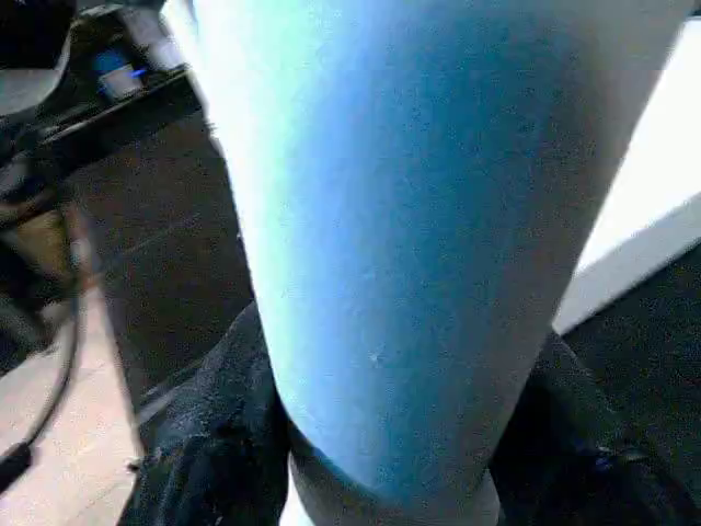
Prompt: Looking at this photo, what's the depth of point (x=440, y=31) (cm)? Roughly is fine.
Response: Roughly 3 cm from the viewpoint.

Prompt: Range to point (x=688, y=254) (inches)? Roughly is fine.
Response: Approximately 11 in.

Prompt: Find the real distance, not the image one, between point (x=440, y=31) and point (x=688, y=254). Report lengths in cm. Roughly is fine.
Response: Straight line: 32 cm.

